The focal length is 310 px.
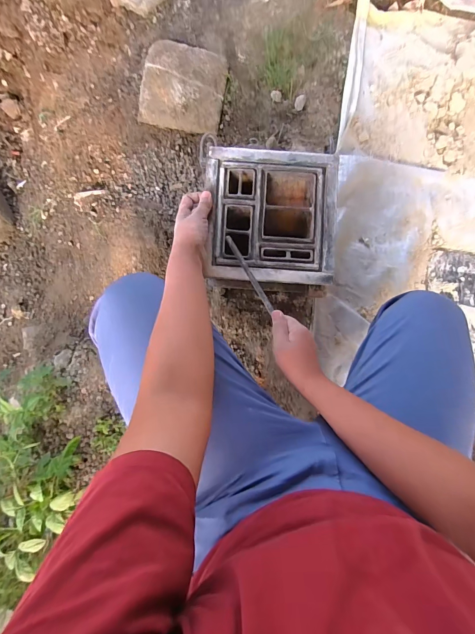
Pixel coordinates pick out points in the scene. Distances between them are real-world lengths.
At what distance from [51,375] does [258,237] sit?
0.563 metres

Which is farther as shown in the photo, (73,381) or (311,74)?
(311,74)

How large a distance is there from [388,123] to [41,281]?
3.322ft

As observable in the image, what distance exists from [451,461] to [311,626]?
0.832ft

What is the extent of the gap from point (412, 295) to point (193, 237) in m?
0.426

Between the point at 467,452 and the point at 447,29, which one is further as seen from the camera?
the point at 447,29

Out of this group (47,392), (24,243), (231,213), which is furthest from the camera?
(24,243)

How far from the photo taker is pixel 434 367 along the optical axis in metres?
0.495

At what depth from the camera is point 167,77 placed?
0.745m

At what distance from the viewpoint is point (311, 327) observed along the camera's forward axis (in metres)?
0.761

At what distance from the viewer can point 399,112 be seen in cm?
77.9

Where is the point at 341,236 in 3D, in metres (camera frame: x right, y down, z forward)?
(0.252, -0.195, 0.752)

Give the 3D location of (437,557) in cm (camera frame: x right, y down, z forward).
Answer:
(14.2, 17.0, 22.1)

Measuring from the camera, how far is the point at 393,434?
0.393m

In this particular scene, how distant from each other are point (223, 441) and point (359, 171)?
2.300ft

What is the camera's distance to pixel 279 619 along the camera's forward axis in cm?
18.3

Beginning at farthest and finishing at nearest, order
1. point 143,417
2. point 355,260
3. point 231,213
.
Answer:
point 355,260
point 231,213
point 143,417

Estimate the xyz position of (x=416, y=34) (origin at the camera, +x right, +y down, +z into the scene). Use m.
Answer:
(0.467, -0.735, 0.809)

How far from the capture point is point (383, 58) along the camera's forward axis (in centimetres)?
80.0

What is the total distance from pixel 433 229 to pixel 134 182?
2.523 ft

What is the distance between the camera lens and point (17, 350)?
0.887 metres

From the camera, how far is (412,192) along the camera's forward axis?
0.780 metres

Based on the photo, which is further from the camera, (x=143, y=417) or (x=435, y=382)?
(x=435, y=382)
